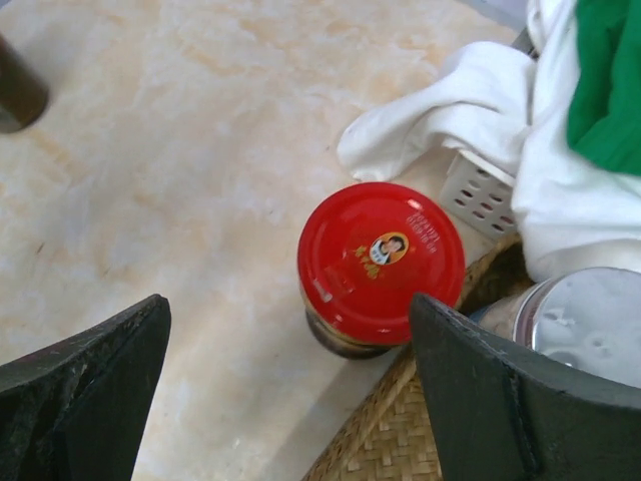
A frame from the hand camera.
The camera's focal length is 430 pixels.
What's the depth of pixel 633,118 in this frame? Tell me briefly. I'd estimate 7.8 inches.
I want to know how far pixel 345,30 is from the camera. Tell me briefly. Around 14.8 inches.
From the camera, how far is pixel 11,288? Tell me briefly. Approximately 11.9 inches.
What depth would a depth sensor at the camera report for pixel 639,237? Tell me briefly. 7.2 inches, roughly.
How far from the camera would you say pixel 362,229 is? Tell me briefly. It's about 6.8 inches away.
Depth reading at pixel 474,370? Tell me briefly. 3.8 inches or so.
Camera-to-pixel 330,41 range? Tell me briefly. About 14.6 inches.
